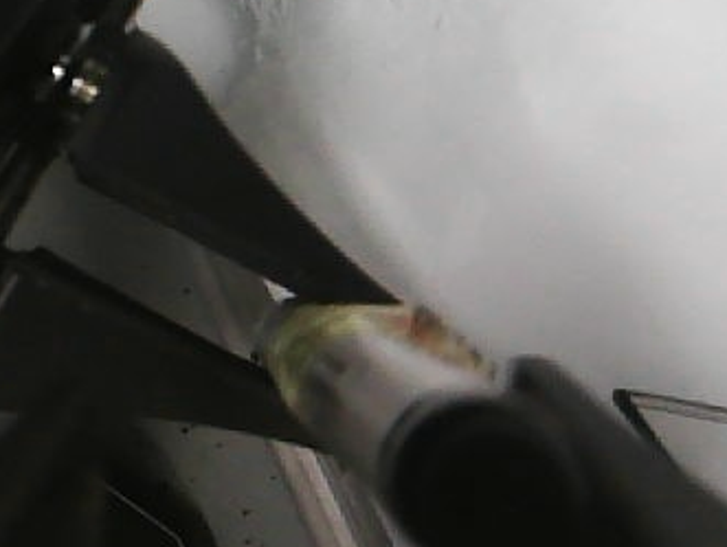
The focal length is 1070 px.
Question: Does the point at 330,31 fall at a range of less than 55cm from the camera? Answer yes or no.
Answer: Yes

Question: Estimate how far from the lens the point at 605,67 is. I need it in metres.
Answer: It's about 0.211m away.

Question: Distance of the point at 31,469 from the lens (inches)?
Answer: I'd estimate 3.5in.

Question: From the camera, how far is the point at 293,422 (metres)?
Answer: Roughly 0.170m.

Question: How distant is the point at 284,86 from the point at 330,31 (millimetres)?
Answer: 20mm

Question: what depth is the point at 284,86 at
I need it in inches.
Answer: Roughly 10.4in.

